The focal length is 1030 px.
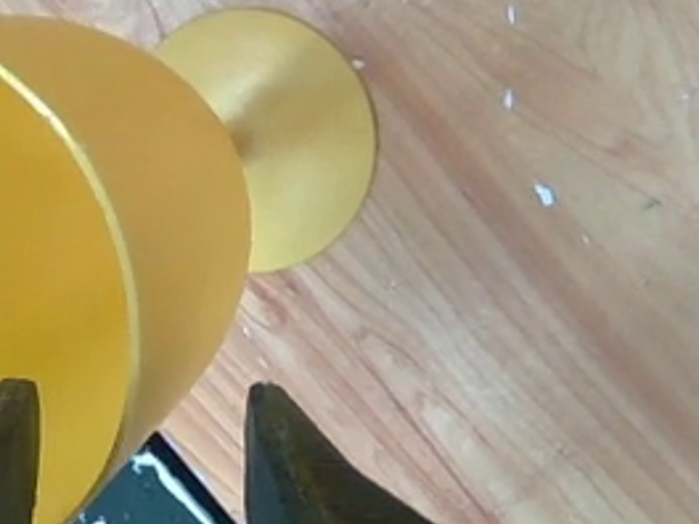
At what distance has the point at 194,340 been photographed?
0.15 m

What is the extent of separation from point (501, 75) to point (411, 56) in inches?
0.92

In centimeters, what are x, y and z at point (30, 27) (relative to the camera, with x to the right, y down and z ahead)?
(-4.6, -3.4, 14.5)

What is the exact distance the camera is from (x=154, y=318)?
13.1 centimetres

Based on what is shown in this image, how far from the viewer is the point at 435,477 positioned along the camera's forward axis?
30.3cm

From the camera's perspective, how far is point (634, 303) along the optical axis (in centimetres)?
27.8

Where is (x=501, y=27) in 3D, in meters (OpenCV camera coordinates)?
(0.037, -0.059, 0.269)

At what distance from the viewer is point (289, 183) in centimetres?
28.9

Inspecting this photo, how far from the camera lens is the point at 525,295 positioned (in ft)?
0.93

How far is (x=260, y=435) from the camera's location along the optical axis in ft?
0.41

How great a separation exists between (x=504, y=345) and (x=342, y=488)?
19.0cm

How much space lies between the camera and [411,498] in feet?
1.00

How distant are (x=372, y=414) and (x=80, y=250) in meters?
0.12

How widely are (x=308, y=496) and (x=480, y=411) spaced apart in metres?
0.20

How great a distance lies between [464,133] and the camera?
27.7 centimetres

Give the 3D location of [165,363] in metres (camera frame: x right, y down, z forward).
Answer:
(-0.025, 0.014, 0.136)

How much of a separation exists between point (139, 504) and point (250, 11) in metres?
0.16
